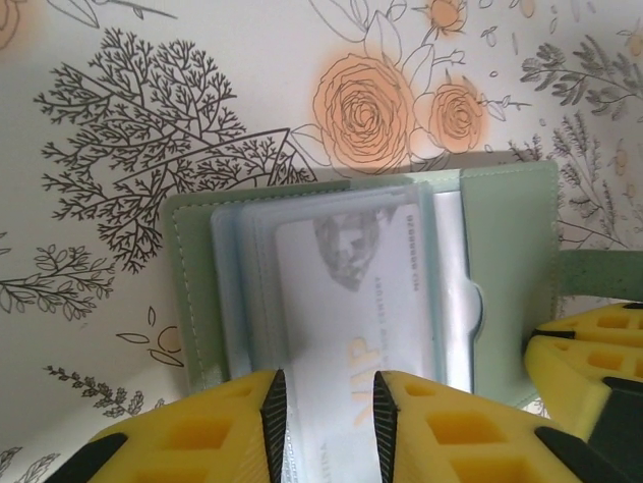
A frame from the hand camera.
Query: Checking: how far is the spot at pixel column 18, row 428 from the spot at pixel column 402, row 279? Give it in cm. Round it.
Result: Looks like 11 centimeters.
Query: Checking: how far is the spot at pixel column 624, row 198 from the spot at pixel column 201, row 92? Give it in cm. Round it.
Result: Looks like 22 centimeters.
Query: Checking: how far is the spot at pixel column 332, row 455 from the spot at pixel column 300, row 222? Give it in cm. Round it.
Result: Looks like 7 centimeters.
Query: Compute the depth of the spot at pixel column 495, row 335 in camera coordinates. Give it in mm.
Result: 155 millimeters or so.
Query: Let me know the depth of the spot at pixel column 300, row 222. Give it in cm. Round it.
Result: The spot at pixel column 300, row 222 sits about 11 centimeters away.
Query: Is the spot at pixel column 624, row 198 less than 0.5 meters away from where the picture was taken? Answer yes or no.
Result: yes
